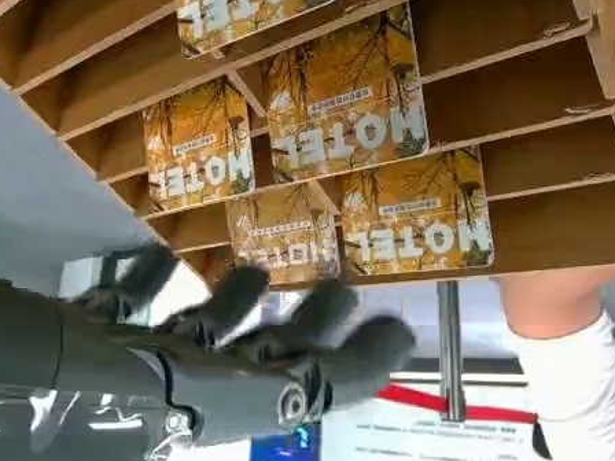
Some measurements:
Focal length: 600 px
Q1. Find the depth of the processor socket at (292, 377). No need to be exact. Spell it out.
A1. Processor socket not visible

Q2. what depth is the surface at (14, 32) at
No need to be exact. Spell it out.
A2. Two hundred fourteen millimetres

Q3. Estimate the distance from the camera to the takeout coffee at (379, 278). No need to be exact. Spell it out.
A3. Not in view

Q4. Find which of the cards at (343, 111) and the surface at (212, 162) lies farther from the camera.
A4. The surface at (212, 162)

